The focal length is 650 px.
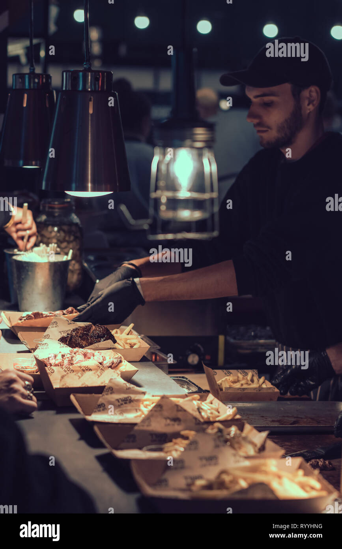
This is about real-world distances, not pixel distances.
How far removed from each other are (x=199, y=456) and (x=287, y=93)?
1.94m

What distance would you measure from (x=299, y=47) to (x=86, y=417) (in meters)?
1.98

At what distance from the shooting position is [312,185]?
2.62 meters

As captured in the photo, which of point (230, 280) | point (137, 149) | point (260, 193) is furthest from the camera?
point (137, 149)

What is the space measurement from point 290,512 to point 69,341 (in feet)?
3.48

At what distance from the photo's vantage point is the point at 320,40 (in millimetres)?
6719

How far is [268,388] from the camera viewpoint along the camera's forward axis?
2189mm

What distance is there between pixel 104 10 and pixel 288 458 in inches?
235

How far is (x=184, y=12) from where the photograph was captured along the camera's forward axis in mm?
2709

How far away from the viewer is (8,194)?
337 centimetres

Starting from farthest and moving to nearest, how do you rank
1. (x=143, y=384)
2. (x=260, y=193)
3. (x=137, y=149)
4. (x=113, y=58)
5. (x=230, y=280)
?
(x=113, y=58) → (x=137, y=149) → (x=260, y=193) → (x=230, y=280) → (x=143, y=384)

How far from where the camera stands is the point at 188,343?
317 centimetres

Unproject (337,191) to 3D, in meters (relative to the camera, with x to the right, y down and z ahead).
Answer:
(0.66, -0.33, 2.59)

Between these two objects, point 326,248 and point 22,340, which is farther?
point 326,248

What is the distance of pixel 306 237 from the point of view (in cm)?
257

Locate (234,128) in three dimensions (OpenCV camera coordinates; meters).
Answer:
(0.70, -1.59, 7.13)

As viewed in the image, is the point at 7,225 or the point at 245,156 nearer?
the point at 7,225

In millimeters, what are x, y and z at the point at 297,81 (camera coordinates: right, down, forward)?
(524, -802, 2709)

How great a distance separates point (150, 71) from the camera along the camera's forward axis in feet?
24.6

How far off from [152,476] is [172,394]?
0.55 metres

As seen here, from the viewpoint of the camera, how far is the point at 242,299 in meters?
3.68

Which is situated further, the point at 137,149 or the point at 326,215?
the point at 137,149

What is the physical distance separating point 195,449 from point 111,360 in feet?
2.25
